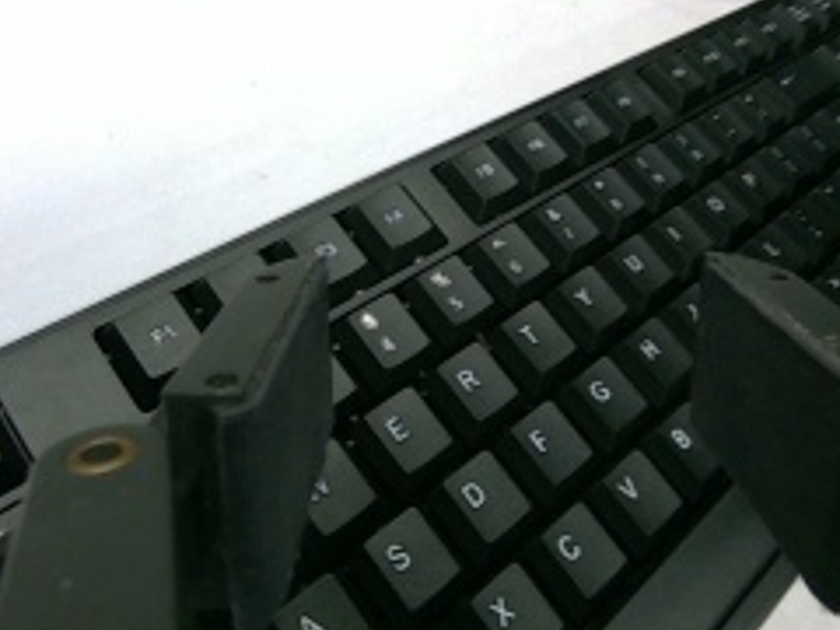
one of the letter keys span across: 15 millimetres
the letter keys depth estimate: 167 millimetres
